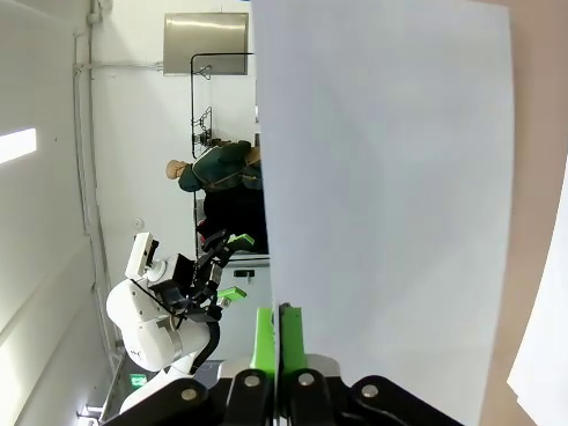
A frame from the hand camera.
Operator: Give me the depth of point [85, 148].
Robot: Somewhere near 3.91 m.
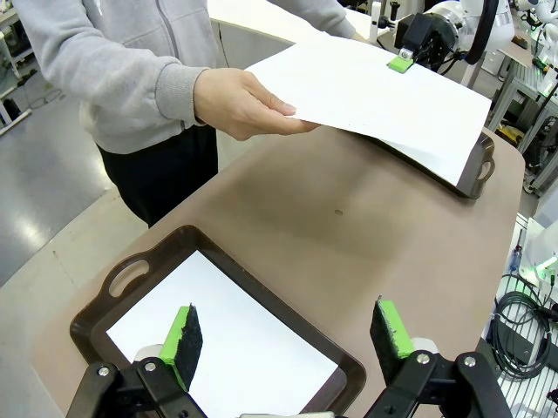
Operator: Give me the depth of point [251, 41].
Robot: Somewhere near 2.15 m.
